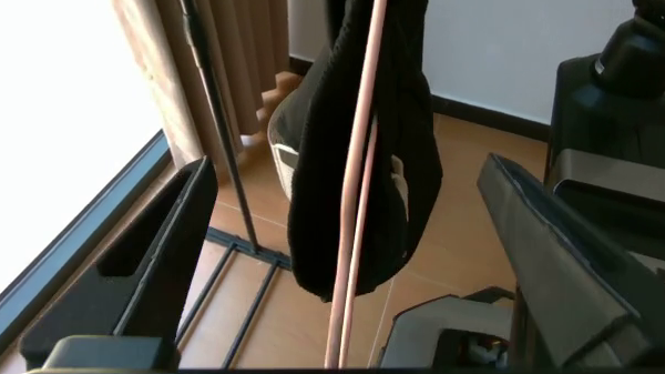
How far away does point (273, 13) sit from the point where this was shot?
150.3 centimeters
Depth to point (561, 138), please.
45.5 centimeters
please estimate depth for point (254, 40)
139.0 centimeters
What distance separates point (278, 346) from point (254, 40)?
110.3 centimeters
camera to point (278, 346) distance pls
102.8 centimeters
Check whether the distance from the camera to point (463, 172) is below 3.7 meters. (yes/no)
yes
